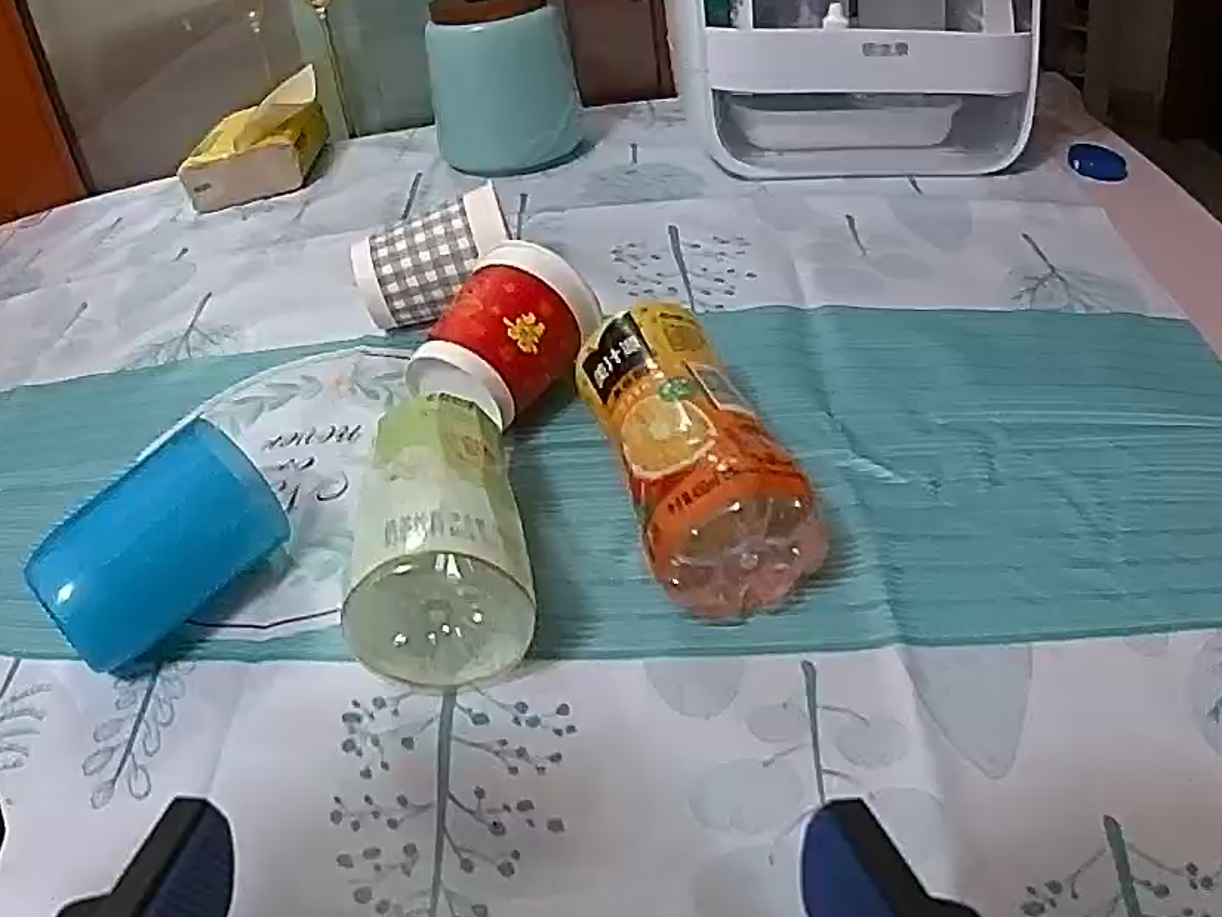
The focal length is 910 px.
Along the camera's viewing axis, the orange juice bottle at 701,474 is 29.5 cm out.
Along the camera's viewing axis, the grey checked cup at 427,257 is 45.9 cm out.
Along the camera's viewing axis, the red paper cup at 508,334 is 38.8 cm out.
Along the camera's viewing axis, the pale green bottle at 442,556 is 28.4 cm out.
